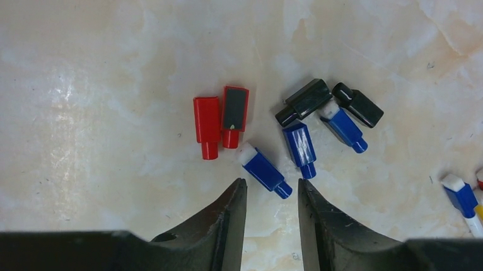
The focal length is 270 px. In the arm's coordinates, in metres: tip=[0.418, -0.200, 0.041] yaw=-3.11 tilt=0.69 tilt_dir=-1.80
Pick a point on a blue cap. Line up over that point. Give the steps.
Blue cap: pixel (296, 132)
Where the gripper would land: (267, 180)
Gap right in the image ≈ 0.016 m
Gap up in the image ≈ 0.028 m
Image right, in the arm's axes = (cos(yaw), sin(yaw)) = (cos(-3.11), sin(-3.11)) = (-1.000, -0.032)
Image up, in the arm's axes = (-sin(yaw), cos(yaw)) = (0.032, -1.000)
Move = gap right × image right + gap up × image up = 0.016 × (-1.000, -0.032) + 0.028 × (0.032, -1.000) = (-0.015, -0.029) m
New position = tip + move = (0.418, -0.200) + (-0.015, -0.029) = (0.403, -0.229) m
Length of the move = √((-0.015)² + (-0.029)²) = 0.033 m
Lined up to begin with (within 0.02 m)? 0.033 ≥ 0.02, so no
